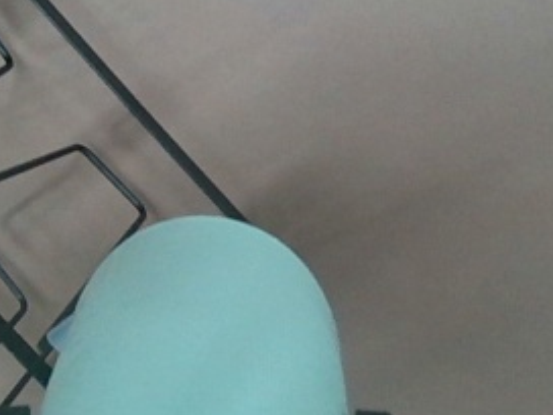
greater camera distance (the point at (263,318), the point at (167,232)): point at (167,232)
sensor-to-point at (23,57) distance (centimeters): 34.5
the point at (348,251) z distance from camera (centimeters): 36.6
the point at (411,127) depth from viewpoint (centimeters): 34.5
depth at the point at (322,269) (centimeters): 37.0
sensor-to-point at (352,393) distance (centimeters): 39.1
